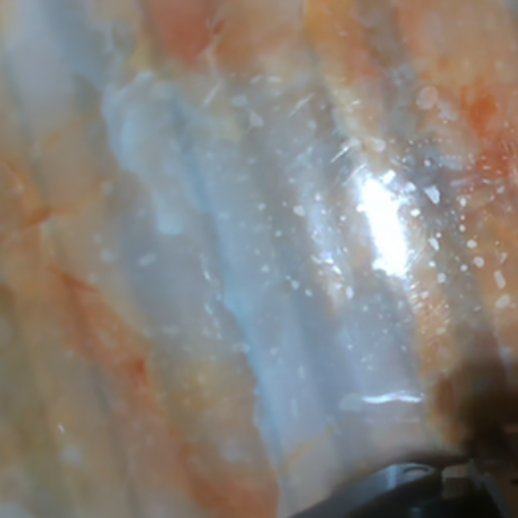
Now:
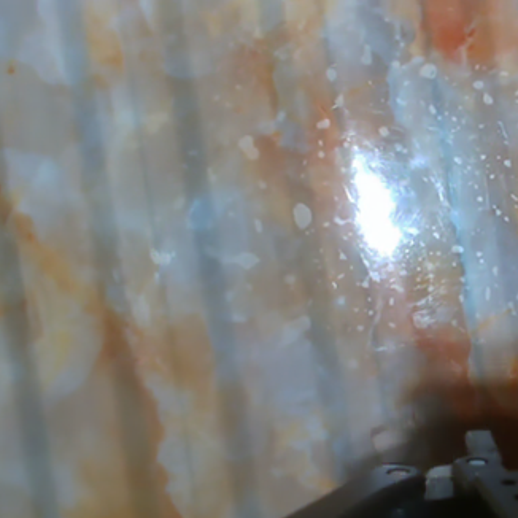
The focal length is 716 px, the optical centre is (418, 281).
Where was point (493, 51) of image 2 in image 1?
[254, 50]
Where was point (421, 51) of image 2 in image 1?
[148, 63]
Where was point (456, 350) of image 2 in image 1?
[258, 499]
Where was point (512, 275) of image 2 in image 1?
[328, 375]
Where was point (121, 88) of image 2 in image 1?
out of view
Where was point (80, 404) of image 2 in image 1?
out of view
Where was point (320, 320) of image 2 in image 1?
[46, 484]
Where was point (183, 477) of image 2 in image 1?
out of view
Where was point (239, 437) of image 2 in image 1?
out of view
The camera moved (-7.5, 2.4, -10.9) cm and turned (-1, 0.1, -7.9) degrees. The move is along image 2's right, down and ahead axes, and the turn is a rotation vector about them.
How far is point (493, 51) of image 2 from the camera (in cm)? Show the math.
In image 1: (254, 50)
Lens distortion: small
Corrected for the turn = (254, 50) rotated by (1, -0.1, 7.9) degrees = (286, 15)
Shift in x = 286 - 493 = -207 px
Pixels from centre = 286 - 418 = -132 px
Depth = (focal length × move right - pixels from centre × move ahead) / shift = (716 × (-7.5) - (-132) × (-10.9)) / (-207) = (-5370 - 1438.8) / (-207) = -6808.8 / (-207) = 32.9 cm
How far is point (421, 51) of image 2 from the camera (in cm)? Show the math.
In image 1: (148, 63)
Lens distortion: small
Corrected for the turn = (148, 63) rotated by (1, -0.1, 7.9) degrees = (179, 14)
Shift in x = 179 - 421 = -242 px
Pixels from centre = 179 - 418 = -239 px
Depth = (focal length × move right - pixels from centre × move ahead) / shift = (716 × (-7.5) - (-239) × (-10.9)) / (-242) = (-5370 - 2605.1) / (-242) = -7975.1 / (-242) = 33.0 cm
